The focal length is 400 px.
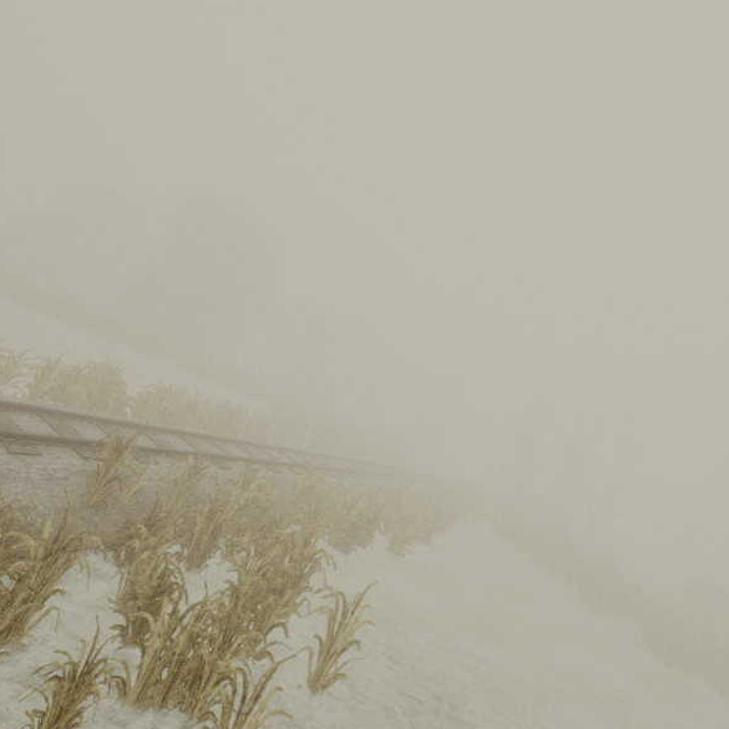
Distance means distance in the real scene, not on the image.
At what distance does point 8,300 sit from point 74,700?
30.3 metres

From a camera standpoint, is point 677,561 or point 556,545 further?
point 677,561

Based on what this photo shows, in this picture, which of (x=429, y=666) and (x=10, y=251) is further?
(x=10, y=251)

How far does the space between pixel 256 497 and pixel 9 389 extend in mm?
8412

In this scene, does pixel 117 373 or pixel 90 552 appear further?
pixel 117 373

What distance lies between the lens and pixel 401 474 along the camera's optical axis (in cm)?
2765

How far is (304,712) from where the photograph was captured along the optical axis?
5915 millimetres

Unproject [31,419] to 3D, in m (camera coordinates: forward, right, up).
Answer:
(8.68, -7.05, -1.17)

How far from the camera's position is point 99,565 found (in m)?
6.67

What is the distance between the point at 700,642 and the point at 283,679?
63.9ft

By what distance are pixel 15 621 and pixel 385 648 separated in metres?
6.65

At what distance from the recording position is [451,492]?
25344mm

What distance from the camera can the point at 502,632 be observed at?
12.2m

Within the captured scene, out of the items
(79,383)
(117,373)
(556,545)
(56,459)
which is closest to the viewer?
(56,459)

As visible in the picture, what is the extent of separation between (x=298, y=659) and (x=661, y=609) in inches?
855

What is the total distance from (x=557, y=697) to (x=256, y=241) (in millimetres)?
33746

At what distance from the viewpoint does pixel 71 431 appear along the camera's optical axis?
29.1ft

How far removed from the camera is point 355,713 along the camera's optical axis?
6.34 metres

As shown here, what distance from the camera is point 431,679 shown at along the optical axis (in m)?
8.15

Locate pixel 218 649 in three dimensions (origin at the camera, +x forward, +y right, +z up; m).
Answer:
(4.87, -1.75, -3.45)

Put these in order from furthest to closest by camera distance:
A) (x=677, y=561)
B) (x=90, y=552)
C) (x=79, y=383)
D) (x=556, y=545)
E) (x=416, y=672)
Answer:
1. (x=677, y=561)
2. (x=556, y=545)
3. (x=79, y=383)
4. (x=416, y=672)
5. (x=90, y=552)
